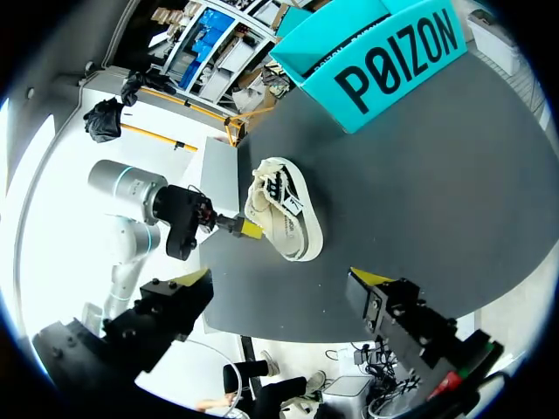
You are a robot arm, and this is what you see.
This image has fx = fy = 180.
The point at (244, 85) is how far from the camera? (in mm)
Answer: It's 1990 millimeters away.
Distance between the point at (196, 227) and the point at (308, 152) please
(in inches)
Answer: roughly 11.4 inches
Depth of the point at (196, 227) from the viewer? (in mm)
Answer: Looks like 277 millimeters.
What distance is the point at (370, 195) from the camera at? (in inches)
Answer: Close to 11.0 inches.
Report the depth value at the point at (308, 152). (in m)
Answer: Estimated at 0.407 meters.
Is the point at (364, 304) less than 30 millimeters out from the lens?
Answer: nope
